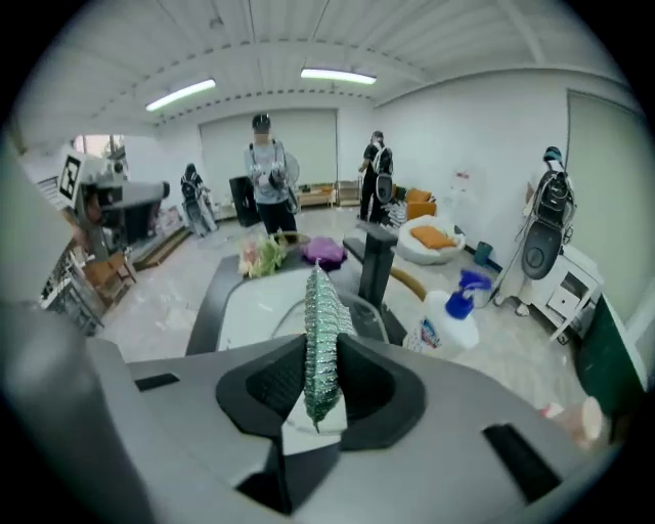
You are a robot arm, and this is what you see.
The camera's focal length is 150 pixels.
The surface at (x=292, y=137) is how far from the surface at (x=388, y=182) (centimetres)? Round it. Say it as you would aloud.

two hundred seventy-nine centimetres

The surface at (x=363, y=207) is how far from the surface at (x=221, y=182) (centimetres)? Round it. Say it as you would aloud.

three hundred sixty-six centimetres

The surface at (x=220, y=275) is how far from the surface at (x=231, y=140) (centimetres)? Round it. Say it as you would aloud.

four hundred thirty-eight centimetres

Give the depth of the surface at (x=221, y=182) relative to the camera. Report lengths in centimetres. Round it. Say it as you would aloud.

three hundred thirty-two centimetres

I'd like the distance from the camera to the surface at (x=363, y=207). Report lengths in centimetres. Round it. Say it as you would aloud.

two hundred ninety-nine centimetres

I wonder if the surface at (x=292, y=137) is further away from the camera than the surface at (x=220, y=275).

yes

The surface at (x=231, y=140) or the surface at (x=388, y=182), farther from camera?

the surface at (x=231, y=140)

